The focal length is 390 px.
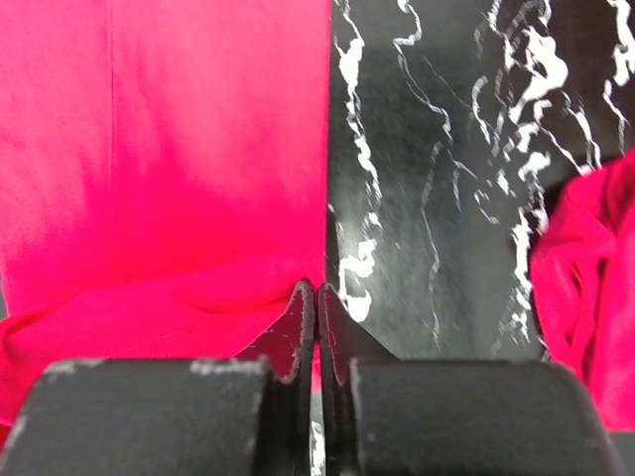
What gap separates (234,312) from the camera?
0.198 m

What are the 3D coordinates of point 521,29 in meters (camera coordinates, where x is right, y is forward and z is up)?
(0.127, 0.245, 0.136)

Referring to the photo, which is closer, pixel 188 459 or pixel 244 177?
pixel 188 459

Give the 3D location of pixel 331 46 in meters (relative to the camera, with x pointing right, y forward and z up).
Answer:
(0.006, 0.240, 0.122)

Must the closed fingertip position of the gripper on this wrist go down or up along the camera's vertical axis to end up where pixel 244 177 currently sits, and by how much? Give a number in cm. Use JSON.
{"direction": "up", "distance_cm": 5.9}

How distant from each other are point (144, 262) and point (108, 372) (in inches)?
8.89

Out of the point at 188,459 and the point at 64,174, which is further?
the point at 64,174

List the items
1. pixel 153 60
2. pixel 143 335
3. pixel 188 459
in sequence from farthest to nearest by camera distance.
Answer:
pixel 153 60, pixel 143 335, pixel 188 459

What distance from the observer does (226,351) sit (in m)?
0.188

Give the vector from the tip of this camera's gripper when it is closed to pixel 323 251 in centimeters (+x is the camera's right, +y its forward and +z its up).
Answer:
(0.3, 10.0, 1.4)

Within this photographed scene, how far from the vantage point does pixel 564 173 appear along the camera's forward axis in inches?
10.03

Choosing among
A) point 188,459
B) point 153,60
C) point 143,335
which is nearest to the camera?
point 188,459

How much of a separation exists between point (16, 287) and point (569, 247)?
0.341m

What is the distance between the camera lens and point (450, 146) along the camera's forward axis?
0.250 metres

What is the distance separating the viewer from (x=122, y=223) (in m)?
0.237

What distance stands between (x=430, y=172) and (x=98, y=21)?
21.9 cm

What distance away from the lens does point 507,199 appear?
25.5cm

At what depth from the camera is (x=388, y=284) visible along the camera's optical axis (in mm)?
257

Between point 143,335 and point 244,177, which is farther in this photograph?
point 244,177

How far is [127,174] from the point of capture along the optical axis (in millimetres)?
235

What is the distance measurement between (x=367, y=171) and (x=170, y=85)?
0.131m

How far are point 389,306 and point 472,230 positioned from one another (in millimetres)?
75

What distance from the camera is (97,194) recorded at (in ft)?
0.772

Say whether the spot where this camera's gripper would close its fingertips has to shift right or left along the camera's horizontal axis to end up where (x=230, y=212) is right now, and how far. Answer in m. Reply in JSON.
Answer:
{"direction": "left", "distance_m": 0.054}

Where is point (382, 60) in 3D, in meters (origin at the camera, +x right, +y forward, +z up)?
(0.038, 0.243, 0.114)

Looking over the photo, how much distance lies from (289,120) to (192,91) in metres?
0.060

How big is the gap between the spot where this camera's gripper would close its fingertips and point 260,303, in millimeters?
57
